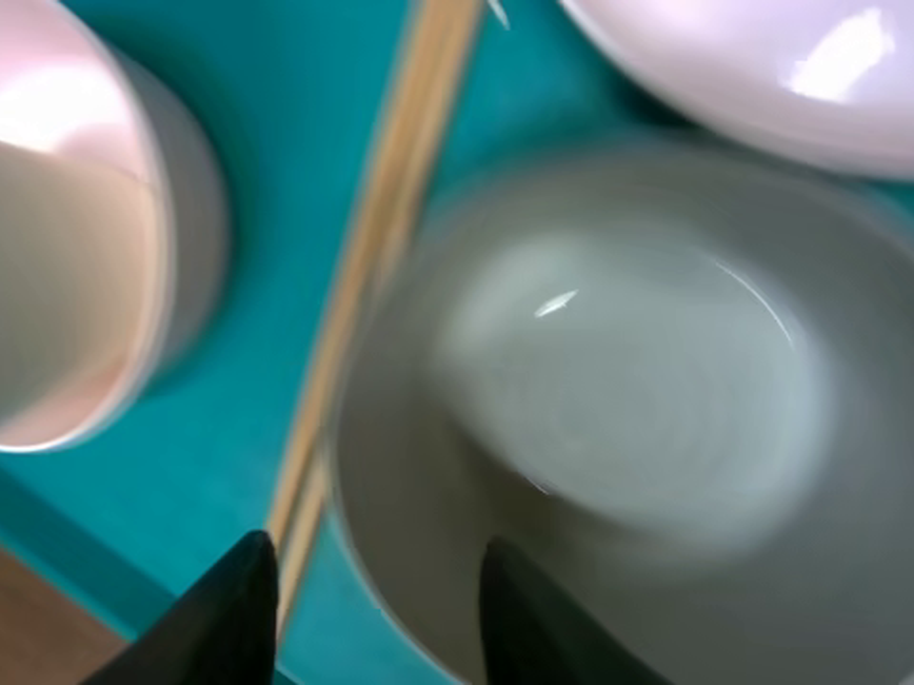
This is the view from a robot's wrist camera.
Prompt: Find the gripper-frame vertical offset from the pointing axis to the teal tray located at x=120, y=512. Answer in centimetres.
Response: down 7.5 cm

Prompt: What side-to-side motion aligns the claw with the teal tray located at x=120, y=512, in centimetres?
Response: left 9.1 cm

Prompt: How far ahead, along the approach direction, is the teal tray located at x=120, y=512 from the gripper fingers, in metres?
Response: 0.101 m

